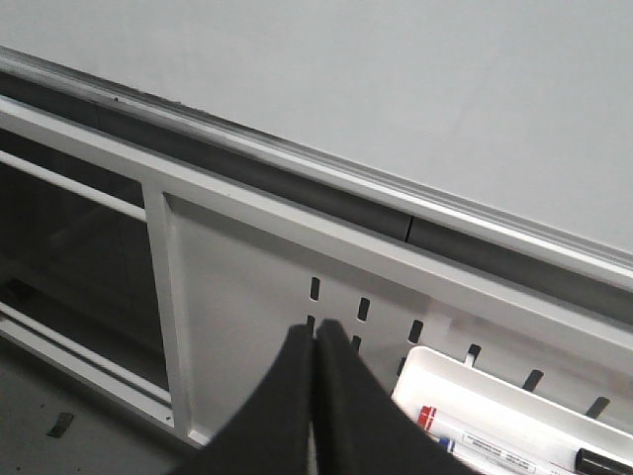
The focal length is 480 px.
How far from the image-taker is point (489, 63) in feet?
0.733

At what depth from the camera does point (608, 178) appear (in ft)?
0.743

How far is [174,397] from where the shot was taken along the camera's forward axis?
0.549 meters

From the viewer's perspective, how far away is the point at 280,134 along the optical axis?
0.968ft

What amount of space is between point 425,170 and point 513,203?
0.158 feet

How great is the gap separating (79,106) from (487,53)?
0.295 m

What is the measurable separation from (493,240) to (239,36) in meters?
0.180

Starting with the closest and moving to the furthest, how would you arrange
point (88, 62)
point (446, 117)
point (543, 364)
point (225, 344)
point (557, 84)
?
point (557, 84) → point (446, 117) → point (543, 364) → point (88, 62) → point (225, 344)

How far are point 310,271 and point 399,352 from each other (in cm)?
9.0

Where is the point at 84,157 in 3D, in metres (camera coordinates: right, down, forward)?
(-0.187, -0.055, 0.386)

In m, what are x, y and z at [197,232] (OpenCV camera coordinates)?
(-0.098, 0.004, 0.387)

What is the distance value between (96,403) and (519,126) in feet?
3.259

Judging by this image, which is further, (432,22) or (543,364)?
(543,364)

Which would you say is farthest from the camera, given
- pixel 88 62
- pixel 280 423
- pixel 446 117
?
pixel 88 62

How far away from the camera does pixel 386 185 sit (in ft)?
0.918

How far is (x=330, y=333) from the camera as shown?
10.6 cm

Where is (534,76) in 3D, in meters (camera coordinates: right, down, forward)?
(0.096, -0.067, 0.218)

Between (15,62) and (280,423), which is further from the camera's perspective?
(15,62)

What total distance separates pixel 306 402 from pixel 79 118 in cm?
37.1

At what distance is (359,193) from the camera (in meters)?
0.288

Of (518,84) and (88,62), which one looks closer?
(518,84)

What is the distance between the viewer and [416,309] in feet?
1.088

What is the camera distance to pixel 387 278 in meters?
0.314
